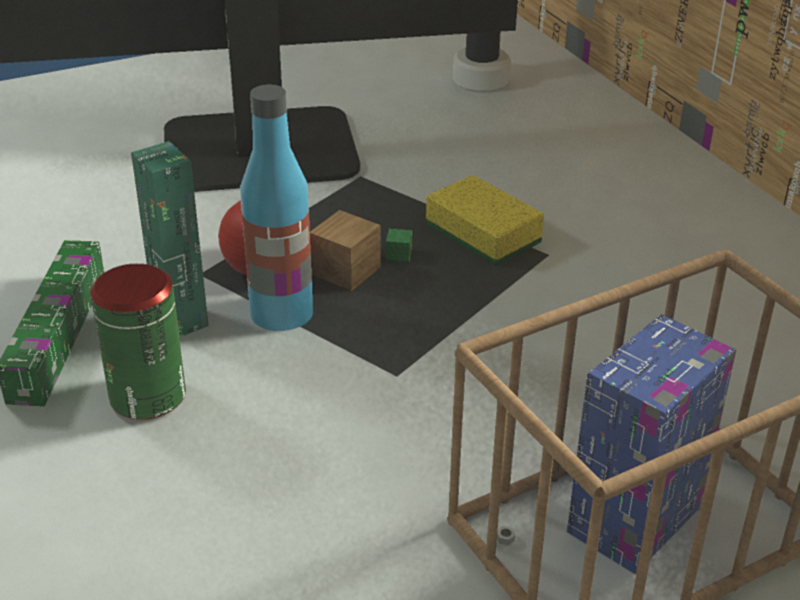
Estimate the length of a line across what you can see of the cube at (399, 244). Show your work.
True span ≈ 3.2 cm
Opposite edges: (399, 229), (399, 260)
Span in pixels = 260 − 229 = 31 px
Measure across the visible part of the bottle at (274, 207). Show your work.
True span ≈ 5.8 cm
Opposite edges: (242, 209), (308, 206)
Span in pixels = √((308 − 242)² + (209 − 206)²) = 66 px
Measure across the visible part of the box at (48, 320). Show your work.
True span ≈ 5.3 cm
Opposite edges: (26, 310), (77, 334)
Span in pixels = √((77 − 26)² + (334 − 310)²) = 56 px
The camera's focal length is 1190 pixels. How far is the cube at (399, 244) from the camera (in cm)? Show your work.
Distance from the camera = focal length × true span / span in pixels = 1190 × 3.2 / 31 = 122.8 cm
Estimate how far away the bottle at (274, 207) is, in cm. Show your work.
Distance from the camera = focal length × true span / span in pixels = 1190 × 5.8 / 66 = 104.6 cm
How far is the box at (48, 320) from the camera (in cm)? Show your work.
Distance from the camera = focal length × true span / span in pixels = 1190 × 5.3 / 56 = 112.6 cm
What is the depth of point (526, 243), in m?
1.23
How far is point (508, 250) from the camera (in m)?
1.21
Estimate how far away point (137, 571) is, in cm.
88.3
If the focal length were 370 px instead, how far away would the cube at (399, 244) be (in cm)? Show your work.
Distance from the camera = focal length × true span / span in pixels = 370 × 3.2 / 31 = 38.2 cm
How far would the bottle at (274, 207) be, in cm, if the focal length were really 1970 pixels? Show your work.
Distance from the camera = focal length × true span / span in pixels = 1970 × 5.8 / 66 = 173.1 cm
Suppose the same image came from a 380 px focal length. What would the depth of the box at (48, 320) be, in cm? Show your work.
Distance from the camera = focal length × true span / span in pixels = 380 × 5.3 / 56 = 36.0 cm
